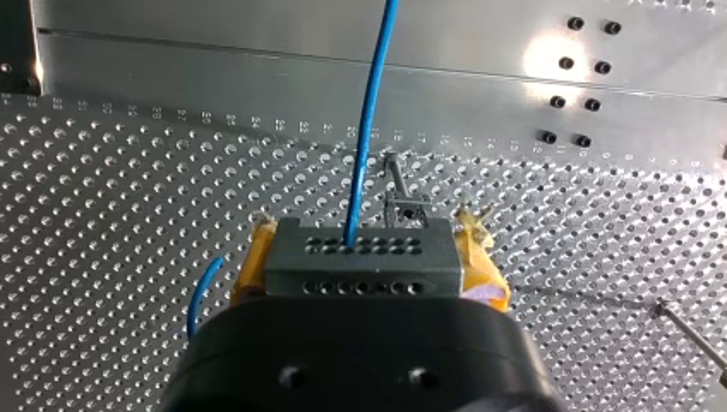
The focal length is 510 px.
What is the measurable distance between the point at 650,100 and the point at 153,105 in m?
0.432

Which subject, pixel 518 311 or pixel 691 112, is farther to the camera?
pixel 518 311

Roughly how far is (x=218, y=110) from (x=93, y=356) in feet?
0.989

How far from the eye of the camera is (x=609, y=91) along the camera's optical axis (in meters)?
0.451

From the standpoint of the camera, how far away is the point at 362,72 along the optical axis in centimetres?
44.0

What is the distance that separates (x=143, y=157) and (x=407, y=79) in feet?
0.805

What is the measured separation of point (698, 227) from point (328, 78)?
1.266 feet

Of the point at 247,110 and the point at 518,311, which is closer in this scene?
the point at 247,110

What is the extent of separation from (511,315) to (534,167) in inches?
6.69

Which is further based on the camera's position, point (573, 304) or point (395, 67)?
point (573, 304)

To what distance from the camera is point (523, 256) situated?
0.522 meters

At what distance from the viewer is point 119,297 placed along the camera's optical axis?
0.520 meters

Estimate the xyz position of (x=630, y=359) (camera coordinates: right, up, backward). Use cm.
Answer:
(29.4, -15.5, -57.7)

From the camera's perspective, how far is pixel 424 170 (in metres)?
0.474

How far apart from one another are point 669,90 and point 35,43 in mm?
539

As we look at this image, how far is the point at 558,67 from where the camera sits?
17.66 inches

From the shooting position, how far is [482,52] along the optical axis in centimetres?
43.6

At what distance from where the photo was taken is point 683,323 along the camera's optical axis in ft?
1.706

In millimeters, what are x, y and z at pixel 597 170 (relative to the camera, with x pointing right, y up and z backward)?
(214, 46, -479)

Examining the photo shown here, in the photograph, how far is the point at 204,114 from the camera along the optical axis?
0.452m

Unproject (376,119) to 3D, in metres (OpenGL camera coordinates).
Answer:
(0.010, 0.090, -0.459)
